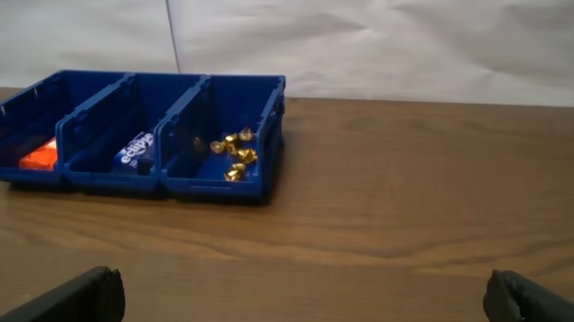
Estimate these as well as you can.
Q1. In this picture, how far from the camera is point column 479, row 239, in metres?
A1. Roughly 0.339 metres from the viewpoint.

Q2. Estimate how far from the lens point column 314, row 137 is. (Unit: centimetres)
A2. The depth is 50.6 centimetres.

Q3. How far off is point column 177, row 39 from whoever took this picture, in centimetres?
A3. Roughly 58.9 centimetres.

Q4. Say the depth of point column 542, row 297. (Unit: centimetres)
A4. It's roughly 7.6 centimetres from the lens.

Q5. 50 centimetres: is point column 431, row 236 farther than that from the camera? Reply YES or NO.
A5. NO

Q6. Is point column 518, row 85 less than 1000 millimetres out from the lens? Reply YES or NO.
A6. YES

